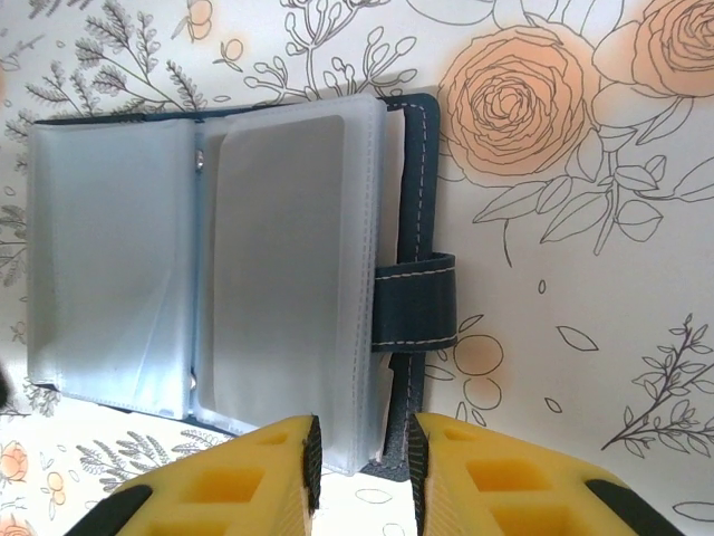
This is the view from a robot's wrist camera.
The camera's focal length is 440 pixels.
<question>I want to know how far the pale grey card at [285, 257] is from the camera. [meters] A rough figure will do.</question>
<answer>Roughly 0.12 metres</answer>
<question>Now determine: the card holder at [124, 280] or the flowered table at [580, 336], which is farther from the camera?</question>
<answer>The card holder</answer>
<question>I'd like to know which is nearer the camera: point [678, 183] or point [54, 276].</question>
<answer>Point [678, 183]</answer>
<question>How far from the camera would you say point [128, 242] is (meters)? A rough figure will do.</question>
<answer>Roughly 0.14 metres</answer>
